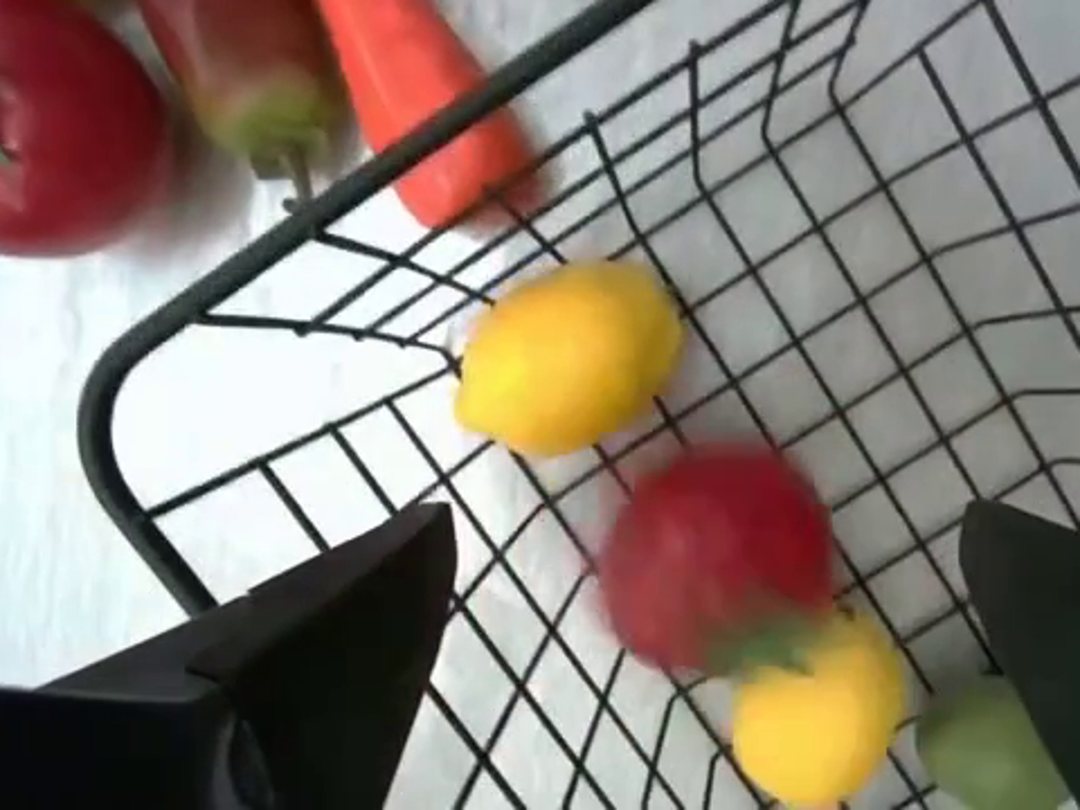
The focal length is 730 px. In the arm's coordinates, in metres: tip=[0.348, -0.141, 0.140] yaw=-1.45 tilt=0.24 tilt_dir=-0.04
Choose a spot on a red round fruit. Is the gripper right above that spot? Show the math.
Red round fruit: pixel (714, 552)
Going straight down, the gripper lands at: (657, 422)
Error right in the image ≈ 0.010 m
Error up in the image ≈ -0.021 m
Image right, in the arm's axes = (cos(yaw), sin(yaw)) = (cos(-1.45), sin(-1.45)) = (0.121, -0.993)
Image up, in the arm's axes = (-sin(yaw), cos(yaw)) = (0.993, 0.121)
Move = error right × image right + error up × image up = 0.010 × (0.121, -0.993) + (-0.021) × (0.993, 0.121) = (-0.020, -0.012) m
New position = tip + move = (0.348, -0.141) + (-0.020, -0.012) = (0.328, -0.153) m
Length of the move = √((-0.020)² + (-0.012)²) = 0.023 m
Lined up (within 0.02 m)? 0.023 ≥ 0.02, so no
